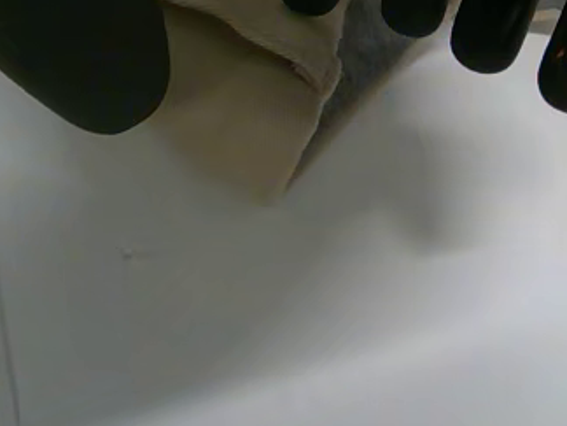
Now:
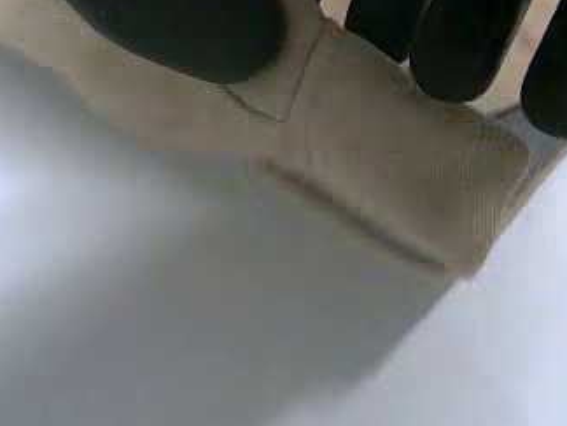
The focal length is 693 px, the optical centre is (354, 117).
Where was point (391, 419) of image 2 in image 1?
out of view
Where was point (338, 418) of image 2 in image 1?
out of view
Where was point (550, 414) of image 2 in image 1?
out of view
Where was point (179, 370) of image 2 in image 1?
out of view
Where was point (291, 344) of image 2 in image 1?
out of view
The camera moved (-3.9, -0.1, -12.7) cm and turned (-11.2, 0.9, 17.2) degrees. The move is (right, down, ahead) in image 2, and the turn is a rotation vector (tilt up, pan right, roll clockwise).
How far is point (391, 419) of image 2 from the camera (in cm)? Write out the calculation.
Match in image 1: out of view, so can't triangulate
Depth ≈ 19.0 cm
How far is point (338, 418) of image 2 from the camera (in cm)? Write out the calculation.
Match in image 1: out of view, so can't triangulate
Depth ≈ 18.4 cm
